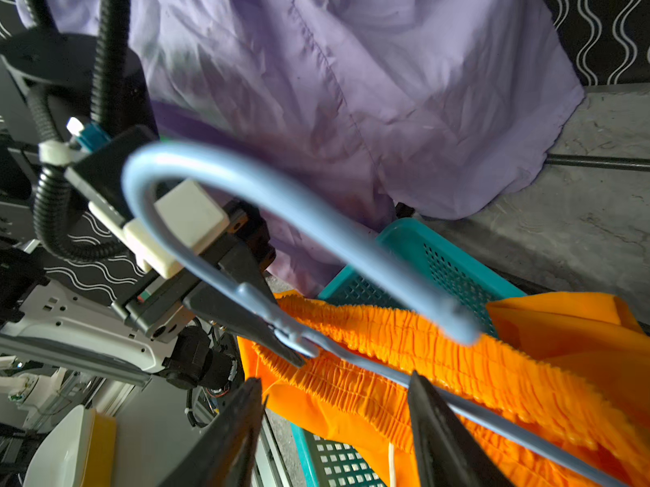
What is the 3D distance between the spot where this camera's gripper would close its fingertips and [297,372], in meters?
0.128

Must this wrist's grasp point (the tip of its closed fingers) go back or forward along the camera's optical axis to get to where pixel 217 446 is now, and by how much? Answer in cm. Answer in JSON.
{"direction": "back", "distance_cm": 3.2}

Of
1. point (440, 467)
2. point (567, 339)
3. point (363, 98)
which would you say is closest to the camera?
point (440, 467)

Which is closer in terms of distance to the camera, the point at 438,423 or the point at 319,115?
the point at 438,423

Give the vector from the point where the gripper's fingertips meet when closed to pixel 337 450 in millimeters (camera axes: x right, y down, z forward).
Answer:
(9, 170, 217)

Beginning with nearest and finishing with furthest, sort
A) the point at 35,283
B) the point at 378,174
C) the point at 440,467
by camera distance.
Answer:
the point at 440,467, the point at 378,174, the point at 35,283

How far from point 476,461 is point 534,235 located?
0.381m

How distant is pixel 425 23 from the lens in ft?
0.806

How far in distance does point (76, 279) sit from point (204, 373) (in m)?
0.393

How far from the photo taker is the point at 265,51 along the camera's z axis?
0.229 m

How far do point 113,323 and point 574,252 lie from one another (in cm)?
63.6

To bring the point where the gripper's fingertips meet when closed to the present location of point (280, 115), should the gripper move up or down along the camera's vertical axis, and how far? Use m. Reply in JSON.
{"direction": "up", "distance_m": 0.160}

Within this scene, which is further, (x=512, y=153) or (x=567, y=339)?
(x=512, y=153)

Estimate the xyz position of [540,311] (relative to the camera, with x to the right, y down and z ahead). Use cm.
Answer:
(17.3, 5.1, 21.3)

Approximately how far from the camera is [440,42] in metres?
0.246

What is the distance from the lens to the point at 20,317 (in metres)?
0.355

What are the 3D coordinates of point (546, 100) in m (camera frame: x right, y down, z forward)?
(0.331, -0.199, 0.387)

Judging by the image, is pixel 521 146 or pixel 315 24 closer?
pixel 315 24

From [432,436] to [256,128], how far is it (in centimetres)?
25.8

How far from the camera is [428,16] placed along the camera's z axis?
244mm

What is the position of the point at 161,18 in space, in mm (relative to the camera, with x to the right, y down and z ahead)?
(-123, -158, 208)

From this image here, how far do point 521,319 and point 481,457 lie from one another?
8.01 inches

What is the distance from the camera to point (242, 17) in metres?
0.211

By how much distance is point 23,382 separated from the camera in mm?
1067

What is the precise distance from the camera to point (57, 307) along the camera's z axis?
1.265 ft

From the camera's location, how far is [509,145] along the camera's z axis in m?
0.399

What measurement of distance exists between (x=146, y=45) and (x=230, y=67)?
63mm
